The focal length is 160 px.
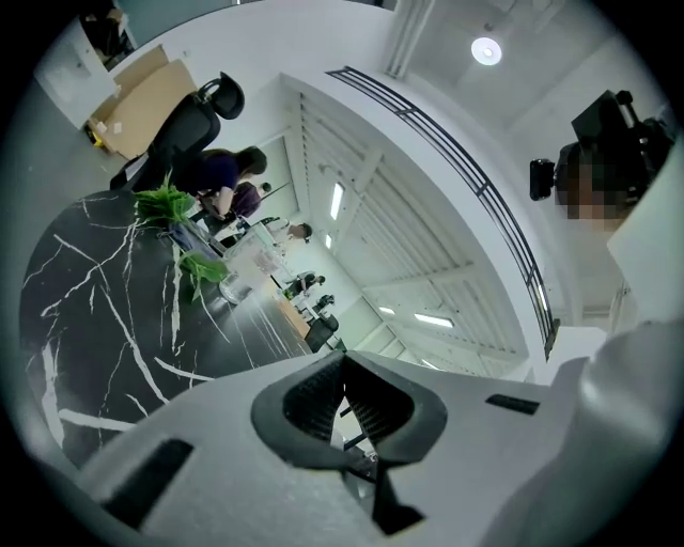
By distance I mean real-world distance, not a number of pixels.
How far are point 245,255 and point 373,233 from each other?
324.5 cm

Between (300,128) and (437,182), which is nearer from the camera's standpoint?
(437,182)

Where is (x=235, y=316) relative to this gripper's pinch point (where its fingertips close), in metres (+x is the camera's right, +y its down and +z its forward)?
(-0.269, 0.054, 0.234)

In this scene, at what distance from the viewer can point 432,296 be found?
9.996 ft

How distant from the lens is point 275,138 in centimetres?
254.7

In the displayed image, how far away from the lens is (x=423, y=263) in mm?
2687

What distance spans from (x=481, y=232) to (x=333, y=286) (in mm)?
4095

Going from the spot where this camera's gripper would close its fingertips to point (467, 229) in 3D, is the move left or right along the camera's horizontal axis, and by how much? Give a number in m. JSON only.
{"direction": "right", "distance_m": 1.249}

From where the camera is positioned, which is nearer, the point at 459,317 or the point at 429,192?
the point at 429,192

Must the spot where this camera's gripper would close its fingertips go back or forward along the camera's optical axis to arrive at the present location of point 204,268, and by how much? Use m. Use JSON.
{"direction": "forward", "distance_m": 0.183}

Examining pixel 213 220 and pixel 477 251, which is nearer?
pixel 477 251

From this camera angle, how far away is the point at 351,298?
4.984m

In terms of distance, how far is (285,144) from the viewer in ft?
9.653

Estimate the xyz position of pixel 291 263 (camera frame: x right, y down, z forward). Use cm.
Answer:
(-161.6, -29.7, 489.9)

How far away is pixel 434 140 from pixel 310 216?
13.756 ft

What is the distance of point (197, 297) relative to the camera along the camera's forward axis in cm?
25.5

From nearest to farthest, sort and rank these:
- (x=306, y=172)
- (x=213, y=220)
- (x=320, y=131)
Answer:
1. (x=213, y=220)
2. (x=320, y=131)
3. (x=306, y=172)

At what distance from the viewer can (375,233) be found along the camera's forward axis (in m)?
3.335

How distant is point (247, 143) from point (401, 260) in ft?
12.258

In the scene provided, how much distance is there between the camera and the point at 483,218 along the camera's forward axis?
1367mm

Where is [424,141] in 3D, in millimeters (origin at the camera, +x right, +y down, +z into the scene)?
(910, -1465, 1389)

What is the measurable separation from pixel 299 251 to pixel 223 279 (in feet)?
15.638

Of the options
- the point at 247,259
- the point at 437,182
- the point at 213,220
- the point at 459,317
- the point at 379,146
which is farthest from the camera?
the point at 459,317

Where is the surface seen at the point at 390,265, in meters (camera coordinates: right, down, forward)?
(1.116, -0.173, 3.696)

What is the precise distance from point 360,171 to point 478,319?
3.187 metres

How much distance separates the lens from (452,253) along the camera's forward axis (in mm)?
1997

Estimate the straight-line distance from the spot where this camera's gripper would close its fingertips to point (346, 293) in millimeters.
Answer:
4912
